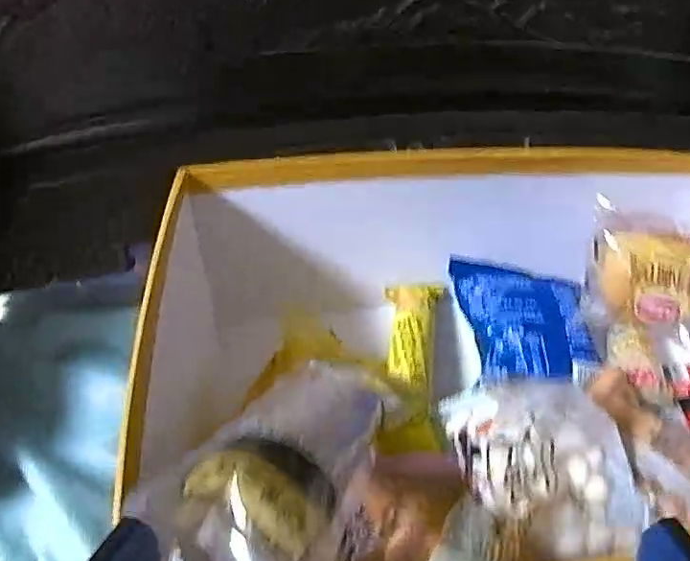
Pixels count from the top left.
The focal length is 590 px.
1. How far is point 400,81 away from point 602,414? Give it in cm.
23.1 centimeters
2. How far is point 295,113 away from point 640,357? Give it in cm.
24.8 centimeters
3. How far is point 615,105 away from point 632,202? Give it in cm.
8.6 centimeters
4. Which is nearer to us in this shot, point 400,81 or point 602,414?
point 602,414
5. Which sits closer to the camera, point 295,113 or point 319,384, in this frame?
point 319,384
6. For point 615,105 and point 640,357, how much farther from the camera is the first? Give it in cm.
7.8 centimeters
